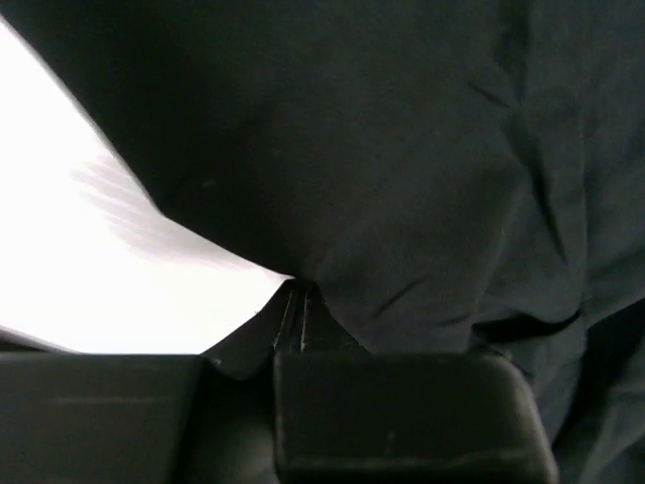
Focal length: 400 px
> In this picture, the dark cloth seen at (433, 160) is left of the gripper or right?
right
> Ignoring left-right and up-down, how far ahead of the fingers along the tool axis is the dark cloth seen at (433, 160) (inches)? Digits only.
1.3
